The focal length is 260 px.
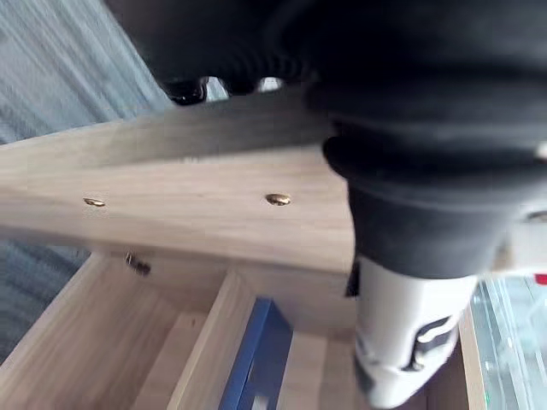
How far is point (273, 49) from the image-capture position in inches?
2.55

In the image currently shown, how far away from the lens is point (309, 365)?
0.60 m

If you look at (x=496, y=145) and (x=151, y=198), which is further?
(x=151, y=198)

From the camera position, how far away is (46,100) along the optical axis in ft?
1.98

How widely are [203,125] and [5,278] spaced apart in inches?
26.88

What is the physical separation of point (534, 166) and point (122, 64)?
3.296ft

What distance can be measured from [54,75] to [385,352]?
0.88 meters

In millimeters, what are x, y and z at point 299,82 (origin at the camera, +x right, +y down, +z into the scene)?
(5, -38, 75)

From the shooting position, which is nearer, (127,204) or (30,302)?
(127,204)

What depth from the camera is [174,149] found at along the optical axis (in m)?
0.09

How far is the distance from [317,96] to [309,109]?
0.49 inches

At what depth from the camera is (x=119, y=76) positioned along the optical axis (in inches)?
30.37

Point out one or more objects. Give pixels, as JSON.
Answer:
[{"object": "folder", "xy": [252, 358]}]

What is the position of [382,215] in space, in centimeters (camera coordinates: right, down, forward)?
(2.0, 0.0, 5.2)

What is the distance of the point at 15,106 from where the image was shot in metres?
0.55

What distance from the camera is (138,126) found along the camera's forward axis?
0.10 m

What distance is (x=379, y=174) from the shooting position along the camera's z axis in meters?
0.05

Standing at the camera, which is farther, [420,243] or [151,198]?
[151,198]
